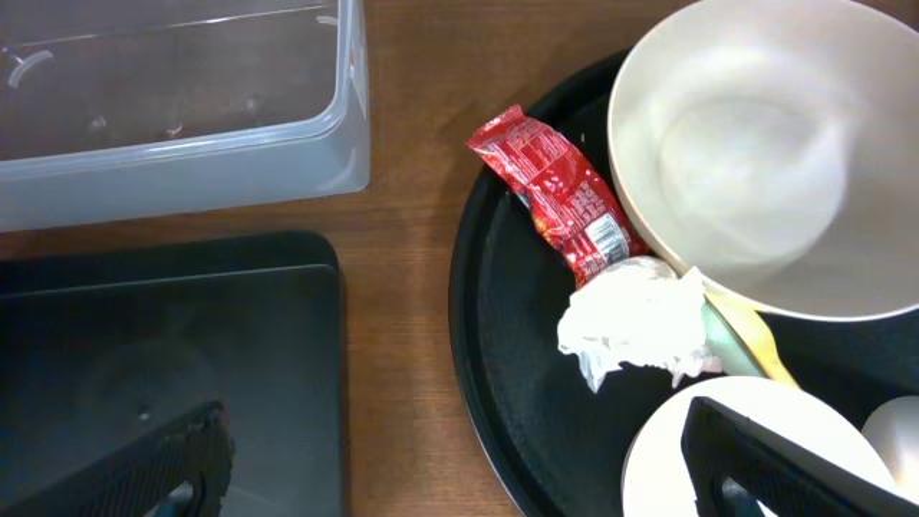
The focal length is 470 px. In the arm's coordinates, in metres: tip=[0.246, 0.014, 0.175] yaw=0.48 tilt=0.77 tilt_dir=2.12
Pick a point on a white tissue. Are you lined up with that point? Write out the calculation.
White tissue: pixel (629, 322)
Where the gripper would land if it went straight down: (481, 414)
Offset right in the image ~ 0.079 m
Offset up in the image ~ 0.047 m
Image right, in the arm's axes = (cos(yaw), sin(yaw)) = (cos(0.48), sin(0.48)) = (0.887, 0.462)
Image up, in the arm's axes = (-sin(yaw), cos(yaw)) = (-0.462, 0.887)
Move = offset right * image right + offset up * image up = 0.079 * (0.887, 0.462) + 0.047 * (-0.462, 0.887) = (0.048, 0.078) m
New position = tip + move = (0.246, 0.014) + (0.048, 0.078) = (0.294, 0.092) m
Distance to move = sqrt(0.048**2 + 0.078**2) = 0.092 m
Lined up (within 0.02 m)? 0.092 >= 0.02, so no
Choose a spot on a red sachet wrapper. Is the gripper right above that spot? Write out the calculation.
Red sachet wrapper: pixel (524, 150)
Where the gripper would land if it went straight down: (481, 414)
Offset right in the image ~ 0.027 m
Offset up in the image ~ 0.149 m
Image right, in the arm's axes = (cos(yaw), sin(yaw)) = (cos(0.48), sin(0.48)) = (0.887, 0.462)
Image up, in the arm's axes = (-sin(yaw), cos(yaw)) = (-0.462, 0.887)
Move = offset right * image right + offset up * image up = 0.027 * (0.887, 0.462) + 0.149 * (-0.462, 0.887) = (-0.045, 0.145) m
New position = tip + move = (0.246, 0.014) + (-0.045, 0.145) = (0.201, 0.159) m
Distance to move = sqrt((-0.045)**2 + 0.145**2) = 0.152 m
Lined up (within 0.02 m)? 0.152 >= 0.02, so no
